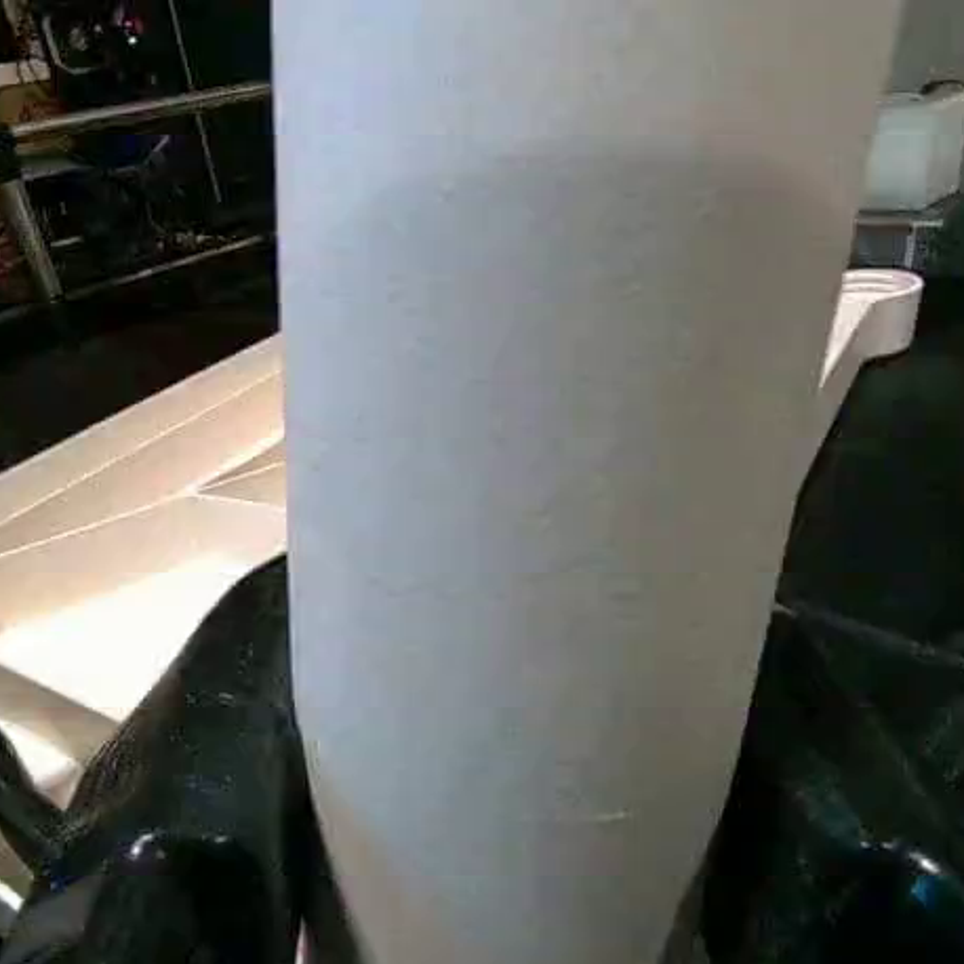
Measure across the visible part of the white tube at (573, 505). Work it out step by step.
Physical span ~ 4.0 cm
Endpoints: (291, 505), (790, 505)
Apparent span = 790 - 291 = 499 px
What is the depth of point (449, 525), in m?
0.060
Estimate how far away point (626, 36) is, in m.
0.048
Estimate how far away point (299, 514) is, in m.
0.070
